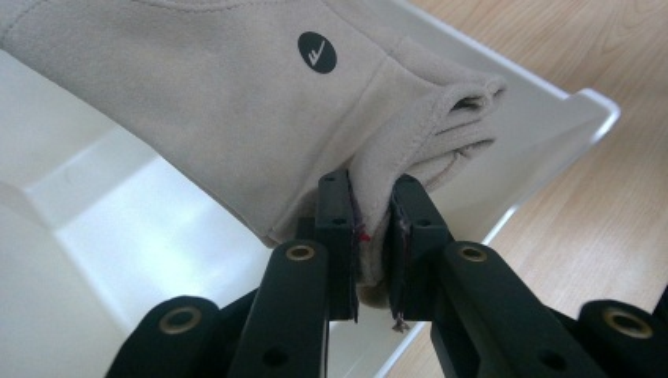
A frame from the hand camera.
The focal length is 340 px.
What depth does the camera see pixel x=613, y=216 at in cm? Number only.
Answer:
25.2
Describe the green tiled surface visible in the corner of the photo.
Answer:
The surface in the corner isn't green tile; it's light brown with a wood grain.
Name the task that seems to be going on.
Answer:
moving fabric into or out of a bin
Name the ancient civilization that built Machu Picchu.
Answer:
the Inca
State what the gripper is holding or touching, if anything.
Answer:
a beige fabric item
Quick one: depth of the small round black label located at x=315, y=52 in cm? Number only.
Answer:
13.9
